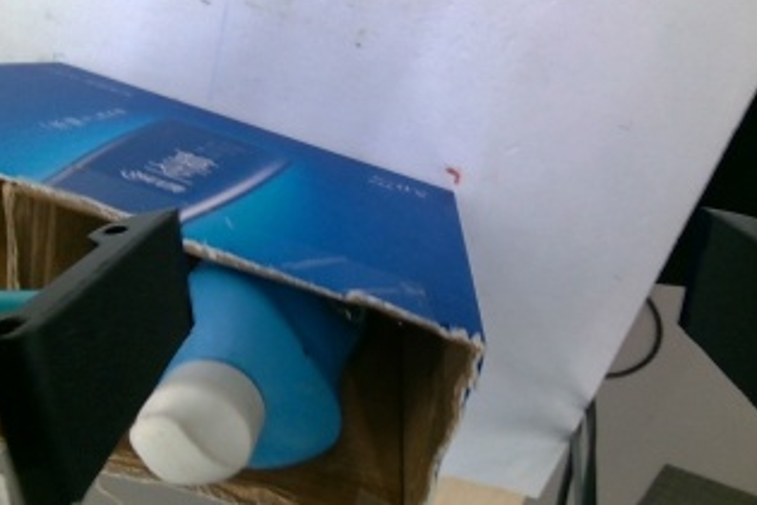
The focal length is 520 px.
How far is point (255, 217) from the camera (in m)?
0.19
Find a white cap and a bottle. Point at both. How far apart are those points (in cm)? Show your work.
White cap: pixel (195, 426), depth ≈ 14.5 cm
Bottle: pixel (241, 405), depth ≈ 15.0 cm
Difference across the image ≈ 1.2 cm
Depth difference = 15.0 - 14.5 = 0.5 cm
Distance = √(difference across the image² + depth difference²) = √(1.2² + 0.5²) = 1.3 cm
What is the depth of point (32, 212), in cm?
16.3
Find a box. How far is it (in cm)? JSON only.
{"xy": [73, 150], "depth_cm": 18.6}
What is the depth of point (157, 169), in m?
0.20
